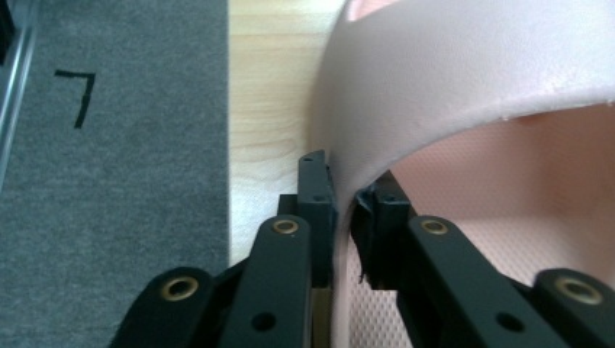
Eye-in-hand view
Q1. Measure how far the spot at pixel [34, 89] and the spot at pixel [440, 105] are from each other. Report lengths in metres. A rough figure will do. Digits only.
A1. 1.08

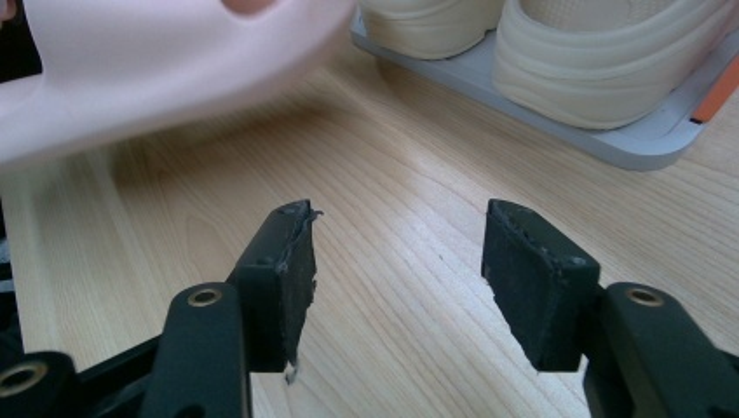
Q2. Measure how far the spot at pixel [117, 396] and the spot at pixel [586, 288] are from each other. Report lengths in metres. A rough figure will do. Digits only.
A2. 0.08

